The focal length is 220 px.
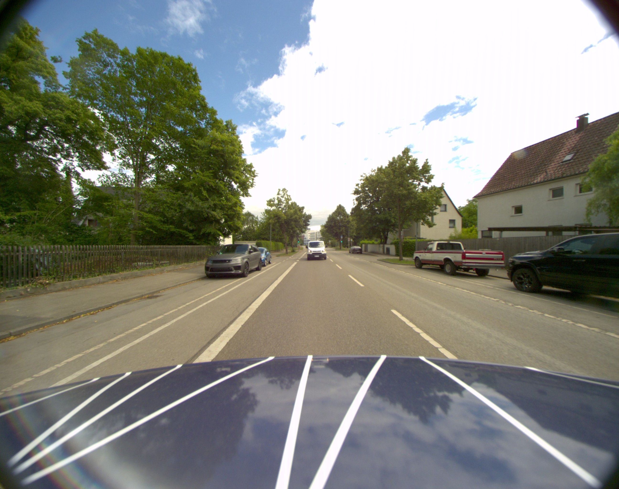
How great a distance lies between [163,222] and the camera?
1641cm

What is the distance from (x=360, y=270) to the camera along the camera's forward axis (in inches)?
535

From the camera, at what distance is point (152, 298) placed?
24.3 ft

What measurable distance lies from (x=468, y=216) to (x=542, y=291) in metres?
59.0

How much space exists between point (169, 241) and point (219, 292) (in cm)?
1064

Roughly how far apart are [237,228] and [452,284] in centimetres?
1579

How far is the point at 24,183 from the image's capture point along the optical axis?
19244 millimetres

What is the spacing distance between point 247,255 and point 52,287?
22.4ft

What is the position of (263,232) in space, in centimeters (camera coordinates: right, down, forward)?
(-1234, -365, 5652)

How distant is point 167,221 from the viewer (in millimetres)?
16465

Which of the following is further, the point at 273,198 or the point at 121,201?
the point at 273,198

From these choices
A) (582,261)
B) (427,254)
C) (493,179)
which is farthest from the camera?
(493,179)

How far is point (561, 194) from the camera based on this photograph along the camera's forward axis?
15340 millimetres

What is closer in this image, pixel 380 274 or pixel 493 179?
pixel 380 274

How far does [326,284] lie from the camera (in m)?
9.09

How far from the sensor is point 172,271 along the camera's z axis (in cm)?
1231

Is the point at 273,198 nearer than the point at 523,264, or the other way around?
the point at 523,264

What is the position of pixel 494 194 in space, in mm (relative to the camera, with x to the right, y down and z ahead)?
(16550, -4729, 19564)

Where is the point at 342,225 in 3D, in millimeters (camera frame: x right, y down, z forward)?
(8784, -6051, 60348)

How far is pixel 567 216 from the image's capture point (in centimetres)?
1485

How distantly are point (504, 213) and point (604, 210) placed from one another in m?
8.40

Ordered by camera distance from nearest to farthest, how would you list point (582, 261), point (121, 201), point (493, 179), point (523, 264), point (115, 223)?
point (582, 261) < point (523, 264) < point (115, 223) < point (121, 201) < point (493, 179)

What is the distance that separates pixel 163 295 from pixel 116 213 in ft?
44.2
